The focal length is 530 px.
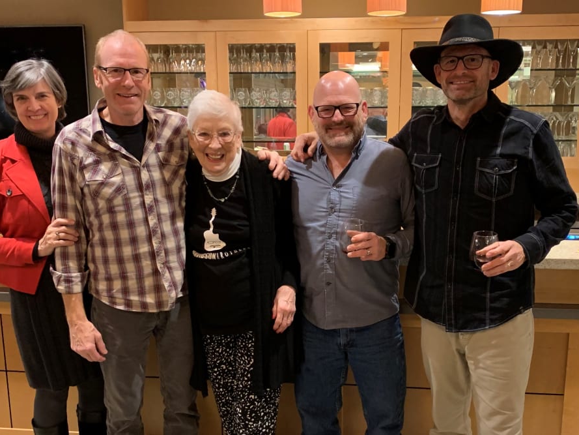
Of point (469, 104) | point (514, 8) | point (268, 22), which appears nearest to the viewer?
point (469, 104)

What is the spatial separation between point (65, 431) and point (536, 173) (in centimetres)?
182

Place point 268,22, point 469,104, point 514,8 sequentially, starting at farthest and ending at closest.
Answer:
point 268,22
point 514,8
point 469,104

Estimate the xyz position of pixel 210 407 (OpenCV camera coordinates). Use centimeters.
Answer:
(-32, 76, 211)

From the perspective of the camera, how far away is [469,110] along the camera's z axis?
1.57 m

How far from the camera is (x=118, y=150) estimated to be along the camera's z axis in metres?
1.56

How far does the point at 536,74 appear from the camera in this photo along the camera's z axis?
13.3 ft

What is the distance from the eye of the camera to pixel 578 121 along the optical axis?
13.1 ft

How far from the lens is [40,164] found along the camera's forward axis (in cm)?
172

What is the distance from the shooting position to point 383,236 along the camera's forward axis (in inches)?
64.6

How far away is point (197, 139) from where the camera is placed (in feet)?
5.15

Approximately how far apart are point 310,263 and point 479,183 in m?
0.56

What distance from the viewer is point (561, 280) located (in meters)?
1.91

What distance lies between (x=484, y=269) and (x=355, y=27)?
2.87 m

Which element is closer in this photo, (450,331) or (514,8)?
(450,331)

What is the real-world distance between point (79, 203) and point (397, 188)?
3.23ft

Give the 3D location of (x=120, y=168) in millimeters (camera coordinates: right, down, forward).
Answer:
(-510, -147, 1575)

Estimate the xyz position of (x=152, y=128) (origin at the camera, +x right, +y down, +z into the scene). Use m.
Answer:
(-0.43, -0.28, 1.63)

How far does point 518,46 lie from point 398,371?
1.06m

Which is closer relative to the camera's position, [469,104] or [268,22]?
[469,104]

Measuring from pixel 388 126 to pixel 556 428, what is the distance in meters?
2.52

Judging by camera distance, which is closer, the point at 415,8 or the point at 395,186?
the point at 395,186

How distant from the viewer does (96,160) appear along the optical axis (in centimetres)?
156
